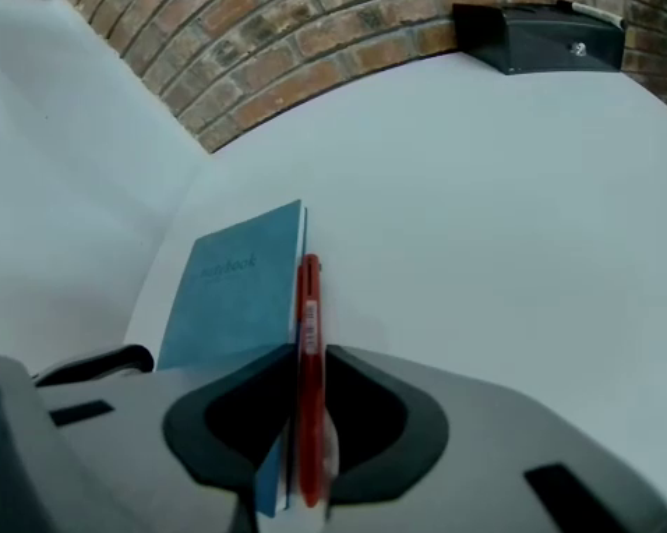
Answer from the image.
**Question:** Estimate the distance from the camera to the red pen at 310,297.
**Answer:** About 12.9 cm from the camera.

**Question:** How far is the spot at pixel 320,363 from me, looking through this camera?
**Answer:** 12.0 cm from the camera.

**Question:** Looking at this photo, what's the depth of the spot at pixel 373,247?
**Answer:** Estimated at 14.0 cm.

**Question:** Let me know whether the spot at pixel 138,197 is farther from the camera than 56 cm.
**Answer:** No.

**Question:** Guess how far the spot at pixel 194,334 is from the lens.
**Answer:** Somewhere near 15.1 cm.

